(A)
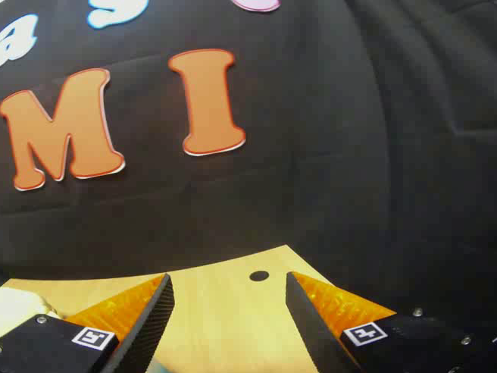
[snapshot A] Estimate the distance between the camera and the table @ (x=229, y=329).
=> 412mm
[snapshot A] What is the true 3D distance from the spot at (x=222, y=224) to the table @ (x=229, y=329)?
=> 339mm
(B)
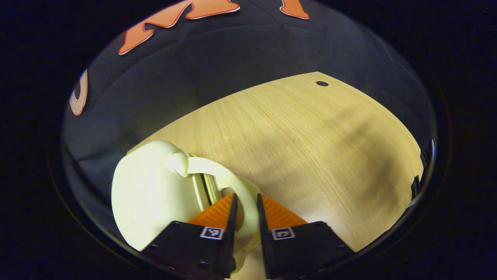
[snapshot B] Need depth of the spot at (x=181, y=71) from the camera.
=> 247mm
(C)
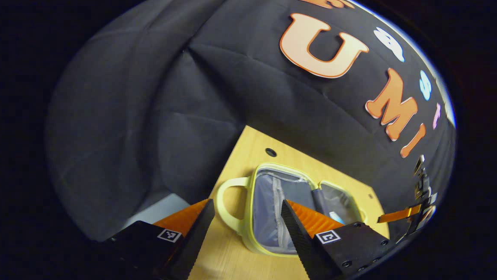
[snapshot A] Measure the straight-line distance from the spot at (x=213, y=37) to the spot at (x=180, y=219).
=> 565mm
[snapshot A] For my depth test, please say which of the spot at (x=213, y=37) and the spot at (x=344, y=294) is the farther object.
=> the spot at (x=213, y=37)
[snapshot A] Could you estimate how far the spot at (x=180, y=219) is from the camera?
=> 635mm
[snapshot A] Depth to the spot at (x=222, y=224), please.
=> 676mm
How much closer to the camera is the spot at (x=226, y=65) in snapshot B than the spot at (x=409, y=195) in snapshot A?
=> 242mm
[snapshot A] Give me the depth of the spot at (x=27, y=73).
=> 383mm
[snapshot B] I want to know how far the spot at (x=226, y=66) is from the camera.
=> 297mm
